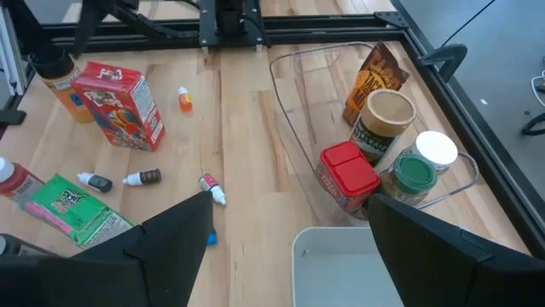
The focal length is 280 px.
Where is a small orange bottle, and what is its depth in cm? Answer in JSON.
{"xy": [184, 99], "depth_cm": 45.5}
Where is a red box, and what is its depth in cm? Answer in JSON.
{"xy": [111, 86], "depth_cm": 32.3}
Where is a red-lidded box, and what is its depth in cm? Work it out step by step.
Location: (349, 178)
Opposite edges: (330, 193), (370, 165)
Size in pixels = sqrt((370 - 330)**2 + (193 - 165)**2) = 49 px
Real size ~ 5.6 cm
Distance = focal length * real size / size in pixels = 280 * 5.6 / 49 = 32.0 cm
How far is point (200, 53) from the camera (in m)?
0.55
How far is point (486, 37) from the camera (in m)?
2.14
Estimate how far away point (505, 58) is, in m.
2.00
